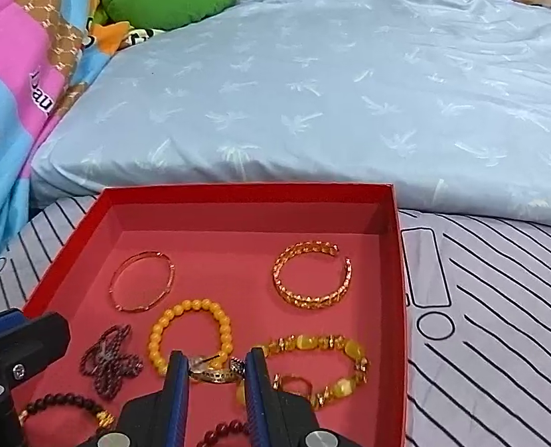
At what distance from the camera does the surface at 186,338 appear?
Options: 26.4 centimeters | 14.1 centimeters | 7.5 centimeters | 49.3 centimeters
=> 26.4 centimeters
I'm trying to tell which is farther from the camera, the surface at 321,329 or the surface at 399,444.
Options: the surface at 399,444 | the surface at 321,329
=> the surface at 321,329
Depth to the surface at 329,57, please.
Options: 96.4 centimeters | 169.8 centimeters | 31.1 centimeters | 54.8 centimeters
=> 54.8 centimeters
Which has the lower depth value, the surface at 73,109 or the surface at 369,13?
Options: the surface at 369,13 | the surface at 73,109
=> the surface at 73,109
Report the point-to-point distance between the surface at 399,444 and the surface at 186,338.
Options: 16.1 centimeters | 7.6 centimeters
=> 16.1 centimeters
Please tell me the depth of the surface at 539,253 as seen from the camera.
Options: 94.3 centimeters | 15.7 centimeters | 28.5 centimeters | 51.8 centimeters
=> 28.5 centimeters
If you measured straight from the surface at 539,253 to the surface at 369,13 with a ruler, what would you get?
Options: 115.9 centimeters | 63.8 centimeters
=> 63.8 centimeters
